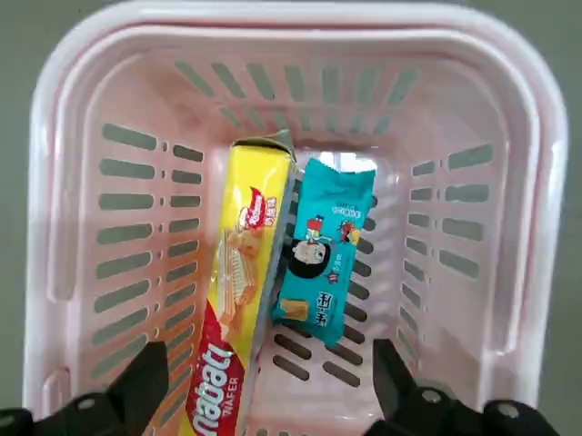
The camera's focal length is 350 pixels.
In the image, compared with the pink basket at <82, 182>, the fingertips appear lower.
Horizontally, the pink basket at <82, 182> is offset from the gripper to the left.
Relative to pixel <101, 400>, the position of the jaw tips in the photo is higher.
